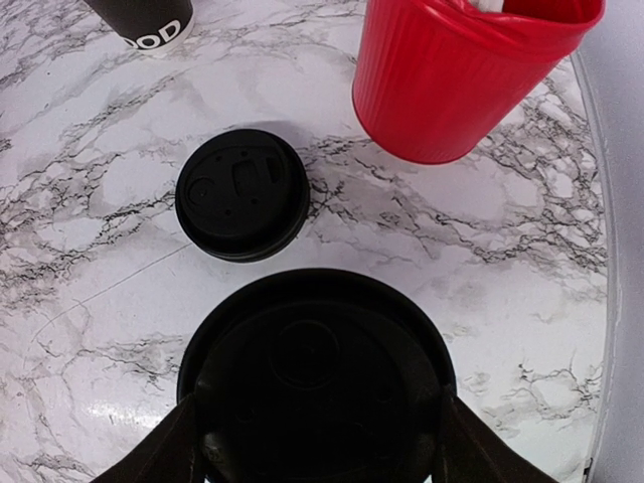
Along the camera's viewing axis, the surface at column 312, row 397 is 84 mm out.
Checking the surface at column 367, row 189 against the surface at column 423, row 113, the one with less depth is the surface at column 423, row 113.
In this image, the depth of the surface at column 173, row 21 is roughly 223 mm.
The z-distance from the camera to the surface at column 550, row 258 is 223 mm.
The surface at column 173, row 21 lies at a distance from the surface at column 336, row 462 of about 297 mm.
